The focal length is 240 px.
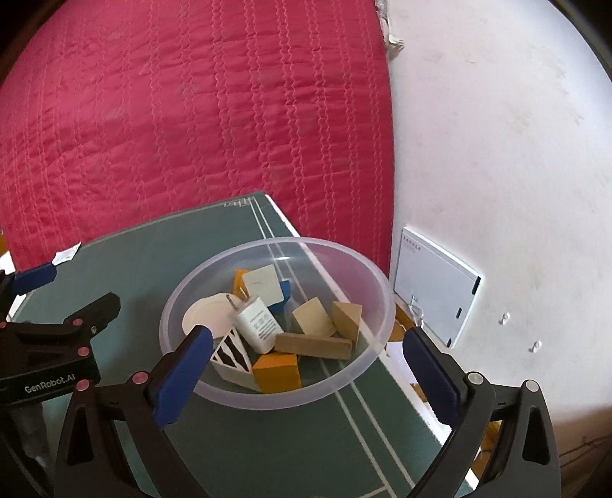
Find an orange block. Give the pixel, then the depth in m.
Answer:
(277, 372), 0.148 m

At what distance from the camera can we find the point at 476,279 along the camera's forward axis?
58.1 cm

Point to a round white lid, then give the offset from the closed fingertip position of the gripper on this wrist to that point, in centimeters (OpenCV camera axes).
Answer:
(205, 314), offset (-10.4, 1.9, 9.0)

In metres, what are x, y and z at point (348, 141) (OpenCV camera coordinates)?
(0.138, -0.395, 0.716)

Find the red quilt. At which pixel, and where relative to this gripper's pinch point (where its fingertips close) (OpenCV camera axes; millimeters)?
(172, 115), offset (-384, -446, 372)

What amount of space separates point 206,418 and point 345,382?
0.12 m

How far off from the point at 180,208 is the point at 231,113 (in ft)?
1.05

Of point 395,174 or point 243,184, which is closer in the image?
point 243,184

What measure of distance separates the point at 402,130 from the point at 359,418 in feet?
2.90

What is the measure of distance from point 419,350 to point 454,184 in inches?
27.65

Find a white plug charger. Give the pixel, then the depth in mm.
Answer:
(258, 324), 187 mm

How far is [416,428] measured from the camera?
126mm

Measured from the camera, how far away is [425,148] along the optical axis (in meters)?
0.66

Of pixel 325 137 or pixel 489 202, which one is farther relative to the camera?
pixel 325 137

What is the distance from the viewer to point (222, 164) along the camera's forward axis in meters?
0.63

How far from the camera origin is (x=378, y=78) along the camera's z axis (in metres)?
0.63

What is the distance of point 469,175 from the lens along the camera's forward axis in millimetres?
531

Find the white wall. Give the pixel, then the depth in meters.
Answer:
(497, 153), 0.413 meters

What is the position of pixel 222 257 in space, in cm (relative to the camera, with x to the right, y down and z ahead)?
(-10.8, -0.2, 28.8)

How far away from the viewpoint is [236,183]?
0.67m

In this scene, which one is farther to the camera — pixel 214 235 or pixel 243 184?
pixel 243 184

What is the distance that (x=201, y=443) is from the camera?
0.13 m
